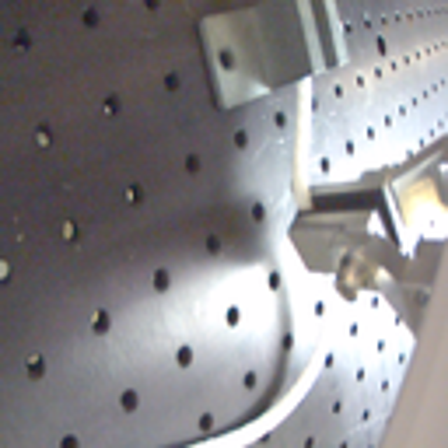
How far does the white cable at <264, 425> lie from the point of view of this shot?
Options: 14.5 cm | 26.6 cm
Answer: 14.5 cm
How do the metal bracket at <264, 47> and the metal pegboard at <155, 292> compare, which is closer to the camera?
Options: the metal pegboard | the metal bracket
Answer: the metal pegboard
